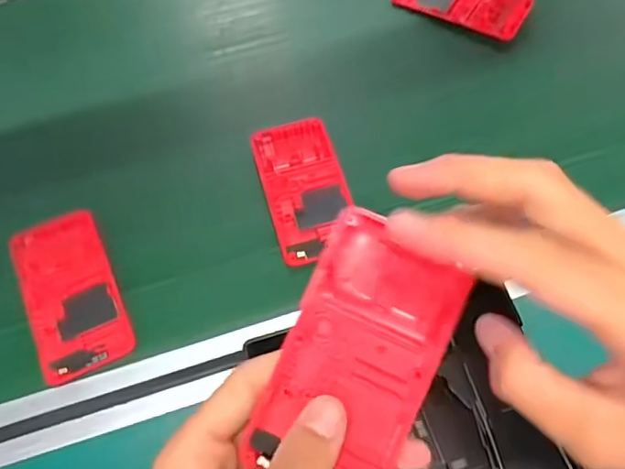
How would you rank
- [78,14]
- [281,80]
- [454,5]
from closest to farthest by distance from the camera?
1. [454,5]
2. [78,14]
3. [281,80]

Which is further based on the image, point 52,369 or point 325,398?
point 52,369

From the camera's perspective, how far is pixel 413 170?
0.22m

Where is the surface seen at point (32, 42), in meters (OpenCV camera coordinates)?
(-0.465, -0.319, 0.921)

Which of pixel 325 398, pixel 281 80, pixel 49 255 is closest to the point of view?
pixel 325 398

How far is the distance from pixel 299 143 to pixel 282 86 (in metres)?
0.91

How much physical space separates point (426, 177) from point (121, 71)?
953 mm

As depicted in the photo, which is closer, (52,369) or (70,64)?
(52,369)

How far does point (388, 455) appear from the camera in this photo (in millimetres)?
230

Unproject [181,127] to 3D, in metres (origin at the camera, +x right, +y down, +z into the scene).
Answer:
(-0.265, -0.217, 1.126)

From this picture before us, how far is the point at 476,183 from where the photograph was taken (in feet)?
0.69

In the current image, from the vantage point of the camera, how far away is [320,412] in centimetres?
22.6

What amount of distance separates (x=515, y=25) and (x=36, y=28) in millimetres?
783

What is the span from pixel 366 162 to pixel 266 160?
0.87 meters

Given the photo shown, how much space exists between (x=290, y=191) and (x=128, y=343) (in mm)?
160

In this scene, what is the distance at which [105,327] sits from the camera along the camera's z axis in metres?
0.39

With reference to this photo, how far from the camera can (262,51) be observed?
1287 millimetres

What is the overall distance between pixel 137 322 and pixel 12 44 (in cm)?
55.1

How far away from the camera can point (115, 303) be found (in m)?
0.39

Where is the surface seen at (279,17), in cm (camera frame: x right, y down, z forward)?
(-7.3, -48.4, 123.9)

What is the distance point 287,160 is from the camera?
1.484 ft

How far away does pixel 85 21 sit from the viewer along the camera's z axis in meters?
0.96

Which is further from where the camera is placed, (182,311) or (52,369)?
(182,311)
